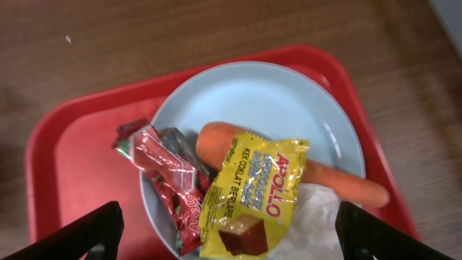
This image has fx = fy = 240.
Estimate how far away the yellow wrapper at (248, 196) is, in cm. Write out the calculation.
True size ≈ 5.2 cm
Edge pixels: (210, 187), (294, 208)
Size in pixels = sqrt((294 - 210)^2 + (208 - 187)^2) = 87 px
Depth = focal length * true size / size in pixels = 240 * 5.2 / 87 = 14.3 cm
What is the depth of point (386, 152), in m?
0.223
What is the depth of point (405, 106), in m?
0.235
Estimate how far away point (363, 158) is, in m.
0.201
